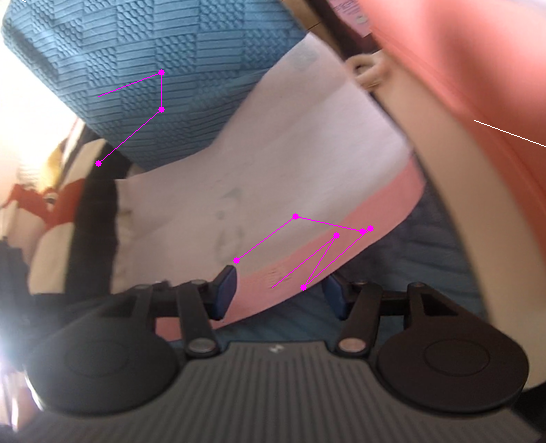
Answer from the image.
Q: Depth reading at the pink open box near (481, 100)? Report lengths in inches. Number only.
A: 4.1
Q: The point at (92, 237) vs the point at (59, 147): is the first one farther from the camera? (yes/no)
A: no
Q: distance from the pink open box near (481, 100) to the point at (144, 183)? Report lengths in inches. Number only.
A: 18.2
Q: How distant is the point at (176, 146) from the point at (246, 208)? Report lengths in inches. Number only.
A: 8.0
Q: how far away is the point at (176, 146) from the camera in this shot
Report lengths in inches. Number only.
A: 14.9
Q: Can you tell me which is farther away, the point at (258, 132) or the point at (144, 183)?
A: point at (144, 183)
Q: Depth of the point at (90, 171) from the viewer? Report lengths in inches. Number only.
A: 14.1
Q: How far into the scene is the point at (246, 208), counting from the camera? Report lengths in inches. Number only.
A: 10.2
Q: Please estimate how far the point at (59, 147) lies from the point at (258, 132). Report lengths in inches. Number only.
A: 59.6
